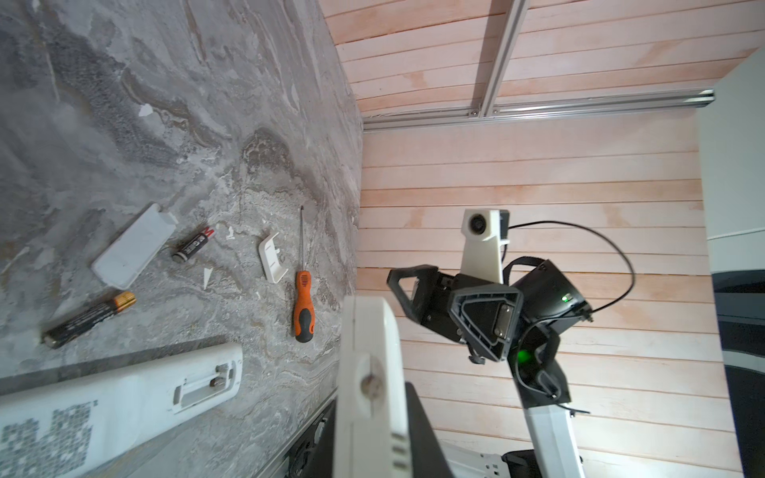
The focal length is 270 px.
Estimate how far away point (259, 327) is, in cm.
33.2
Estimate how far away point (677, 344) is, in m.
0.683
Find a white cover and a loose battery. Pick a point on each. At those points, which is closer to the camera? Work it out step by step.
White cover: pixel (132, 246), depth ≈ 18.7 cm
Loose battery: pixel (193, 245), depth ≈ 22.7 cm
Comparison: 18.7 < 22.7
Closer: white cover
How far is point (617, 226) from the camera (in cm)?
73.8
